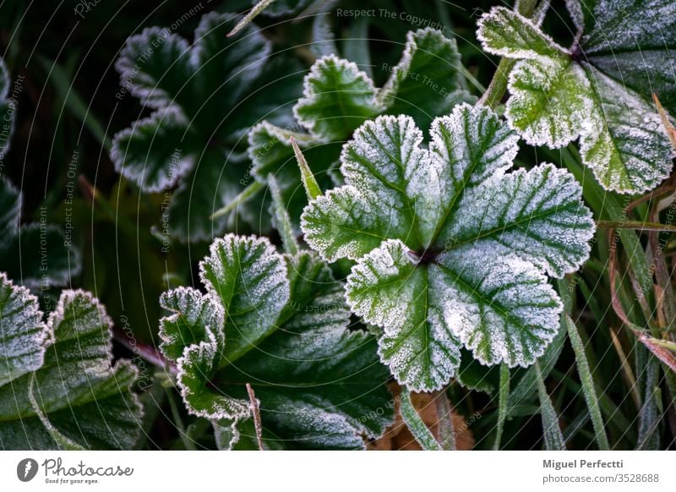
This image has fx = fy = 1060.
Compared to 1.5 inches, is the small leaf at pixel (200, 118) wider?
yep
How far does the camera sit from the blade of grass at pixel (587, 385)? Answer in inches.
approximately 11.5 inches
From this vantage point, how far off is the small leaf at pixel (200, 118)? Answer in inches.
approximately 11.8 inches
